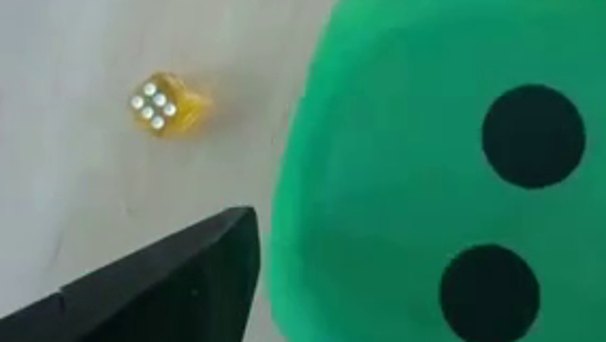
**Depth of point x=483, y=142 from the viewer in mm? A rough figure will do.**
104 millimeters.

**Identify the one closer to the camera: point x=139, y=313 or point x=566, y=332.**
Point x=139, y=313 sits closer.

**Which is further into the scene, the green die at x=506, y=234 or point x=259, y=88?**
Point x=259, y=88 is farther.

